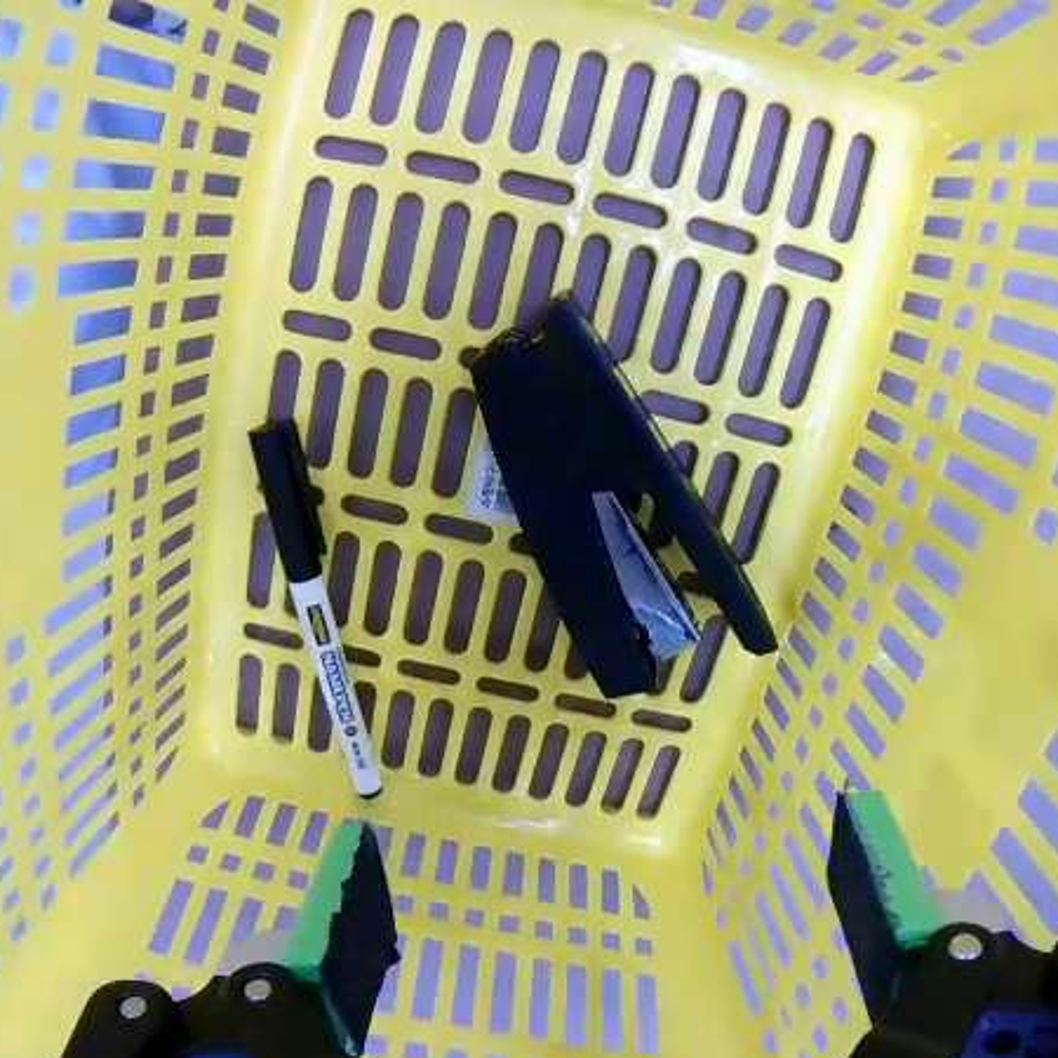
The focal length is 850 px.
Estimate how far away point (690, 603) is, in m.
0.281
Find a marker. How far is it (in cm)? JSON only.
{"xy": [273, 445], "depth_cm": 24.3}
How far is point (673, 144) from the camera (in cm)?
22.2
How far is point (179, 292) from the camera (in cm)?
20.2
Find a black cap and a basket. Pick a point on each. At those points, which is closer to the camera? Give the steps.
Black cap: pixel (290, 492), depth ≈ 24.8 cm
Basket: pixel (936, 276), depth ≈ 21.1 cm
Depths: 21.1 < 24.8
Closer: basket
